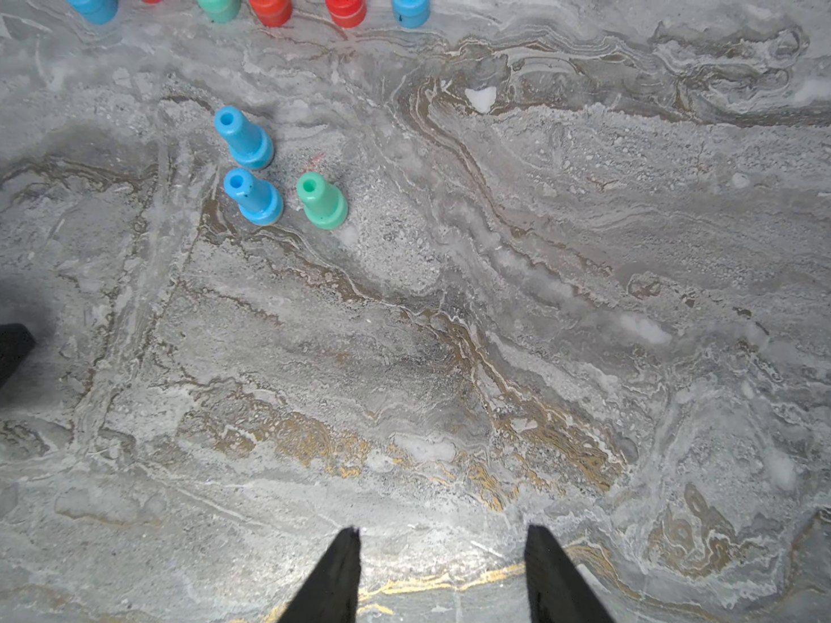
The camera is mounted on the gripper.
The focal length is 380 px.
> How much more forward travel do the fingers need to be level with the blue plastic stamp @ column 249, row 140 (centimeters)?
About 19.5 centimeters.
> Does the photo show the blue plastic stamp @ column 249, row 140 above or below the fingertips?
In the photo, the blue plastic stamp @ column 249, row 140 is above the fingertips.
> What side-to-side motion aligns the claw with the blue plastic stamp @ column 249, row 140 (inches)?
It's 4.8 inches to the left.
